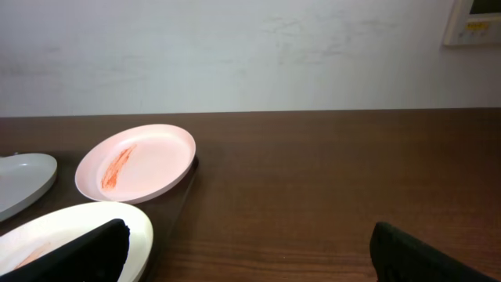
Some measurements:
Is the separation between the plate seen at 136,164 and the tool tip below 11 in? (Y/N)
N
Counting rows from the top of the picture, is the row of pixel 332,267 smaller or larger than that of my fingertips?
larger
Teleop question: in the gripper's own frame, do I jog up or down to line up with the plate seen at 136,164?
down
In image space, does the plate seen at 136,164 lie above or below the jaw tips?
above
